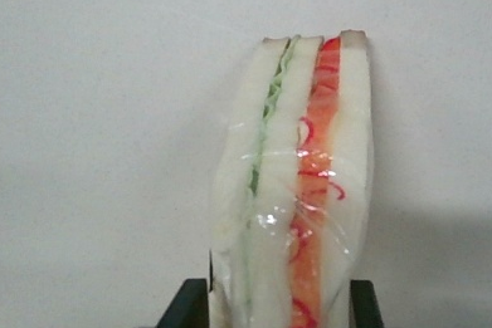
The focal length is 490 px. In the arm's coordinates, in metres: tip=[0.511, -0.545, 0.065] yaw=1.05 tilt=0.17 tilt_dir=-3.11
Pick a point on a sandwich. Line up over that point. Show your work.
Sandwich: at (295, 216)
Spot straight below the gripper: (280, 302)
Gap right in the image ≈ 0.008 m
Gap up in the image ≈ 0.032 m
Image right, in the arm's axes = (cos(yaw), sin(yaw)) = (cos(1.05), sin(1.05)) = (0.498, 0.867)
Image up, in the arm's axes = (-sin(yaw), cos(yaw)) = (-0.867, 0.498)
Move = gap right × image right + gap up × image up = 0.008 × (0.498, 0.867) + 0.032 × (-0.867, 0.498) = (-0.024, 0.023) m
New position = tip + move = (0.511, -0.545) + (-0.024, 0.023) = (0.487, -0.522) m
Length of the move = √((-0.024)² + 0.023²) = 0.033 m
Lined up before moving (within 0.02 m)? 0.033 ≥ 0.02, so no
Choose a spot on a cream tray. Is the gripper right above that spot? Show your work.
Cream tray: at (63, 27)
Spot straight below the gripper: (280, 302)
Gap right in the image ≈ -0.111 m
Gap up in the image ≈ 0.108 m
Image right, in the arm's axes = (cos(yaw), sin(yaw)) = (cos(1.05), sin(1.05)) = (0.498, 0.867)
Image up, in the arm's axes = (-sin(yaw), cos(yaw)) = (-0.867, 0.498)
Move = gap right × image right + gap up × image up = -0.111 × (0.498, 0.867) + 0.108 × (-0.867, 0.498) = (-0.149, -0.042) m
New position = tip + move = (0.511, -0.545) + (-0.149, -0.042) = (0.362, -0.587) m
Length of the move = √((-0.149)² + (-0.042)²) = 0.155 m
Lined up (within 0.02 m)? 0.155 ≥ 0.02, so no
